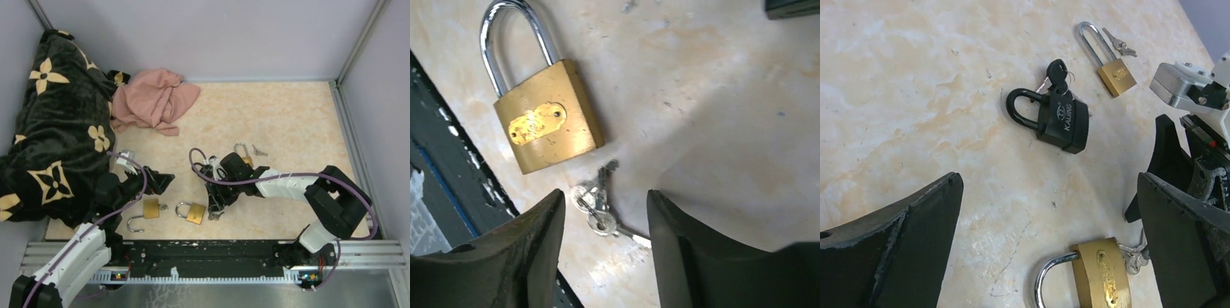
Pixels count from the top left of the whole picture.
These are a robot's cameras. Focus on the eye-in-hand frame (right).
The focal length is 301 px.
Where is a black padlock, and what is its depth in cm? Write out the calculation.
Position in the image: (1063, 122)
Edges: (1007, 97), (1088, 132)
Size in pixels = √((1088 − 1007)² + (132 − 97)²) = 88 px
Actual size ≈ 9.0 cm
Distance = focal length × actual size / size in pixels = 301 × 9.0 / 88 = 30.8 cm
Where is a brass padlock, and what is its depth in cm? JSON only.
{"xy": [1103, 284], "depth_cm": 26.5}
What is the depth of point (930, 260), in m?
0.109
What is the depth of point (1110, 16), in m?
0.493
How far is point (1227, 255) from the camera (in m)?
0.073
